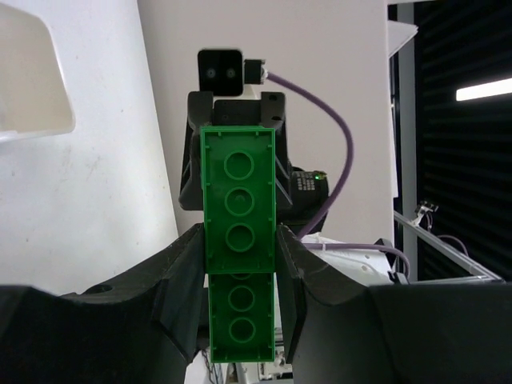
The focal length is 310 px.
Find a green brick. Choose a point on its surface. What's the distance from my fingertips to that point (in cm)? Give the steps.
Where the fingertips would meet: at (245, 230), depth ≈ 14.9 cm
Green brick: at (242, 296), depth ≈ 14.7 cm
Forward = object depth - fingertip depth = 14.7 - 14.9 = -0.2 cm
Right of the fingertips ≈ -0.1 cm
Down from the fingertips ≈ 3.1 cm
Total distance = √(forward² + right² + down²) = √((-0.2)² + (-0.1)² + 3.1²) = 3.1 cm
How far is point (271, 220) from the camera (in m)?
0.14
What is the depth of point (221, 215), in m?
0.14
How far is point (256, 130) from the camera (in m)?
0.14
